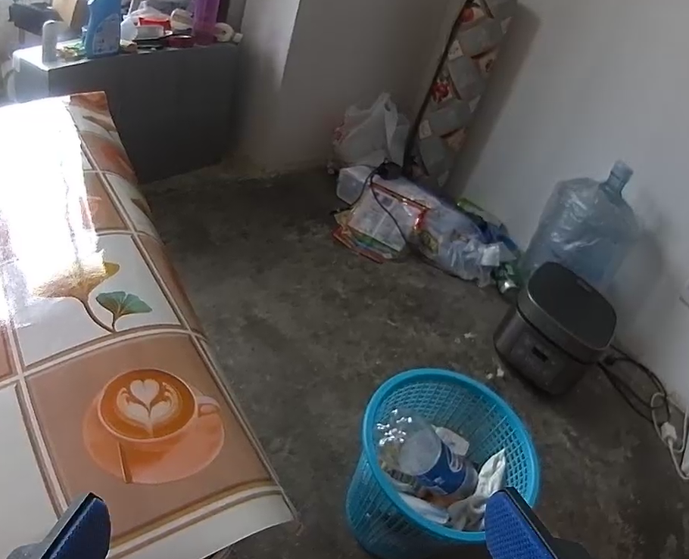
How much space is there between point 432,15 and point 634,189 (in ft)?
2.86

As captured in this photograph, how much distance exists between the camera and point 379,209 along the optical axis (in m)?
1.30

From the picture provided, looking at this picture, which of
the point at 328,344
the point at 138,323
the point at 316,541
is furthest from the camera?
the point at 328,344

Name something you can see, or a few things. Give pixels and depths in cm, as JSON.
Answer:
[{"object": "bottle", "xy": [428, 459], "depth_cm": 53.2}, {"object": "blue bin", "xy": [515, 433], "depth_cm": 61.9}]

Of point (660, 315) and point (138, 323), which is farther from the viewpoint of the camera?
point (660, 315)

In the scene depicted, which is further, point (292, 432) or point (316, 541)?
point (292, 432)

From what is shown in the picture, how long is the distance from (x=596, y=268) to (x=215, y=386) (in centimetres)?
118.6

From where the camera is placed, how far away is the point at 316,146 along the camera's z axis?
59.78 inches

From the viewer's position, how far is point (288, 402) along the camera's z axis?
81.4 cm

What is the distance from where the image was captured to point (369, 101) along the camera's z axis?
152.9 cm

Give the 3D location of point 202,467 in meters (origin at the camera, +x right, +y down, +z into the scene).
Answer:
(-0.060, 0.079, 0.182)

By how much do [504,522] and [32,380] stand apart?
0.21m

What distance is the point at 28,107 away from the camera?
449 mm

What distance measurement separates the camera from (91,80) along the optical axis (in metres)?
0.96

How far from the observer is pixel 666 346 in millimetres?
1180

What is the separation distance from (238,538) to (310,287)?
0.92 m

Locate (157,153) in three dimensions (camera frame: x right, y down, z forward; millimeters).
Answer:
(-520, -380, 1248)

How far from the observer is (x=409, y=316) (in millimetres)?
1095
